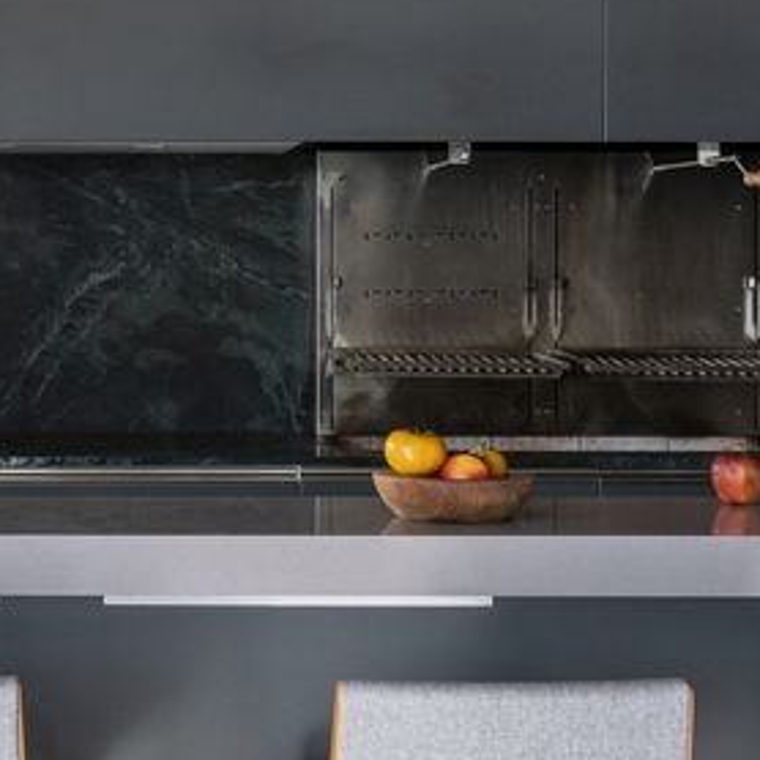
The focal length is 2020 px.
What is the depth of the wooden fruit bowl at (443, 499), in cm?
257.8
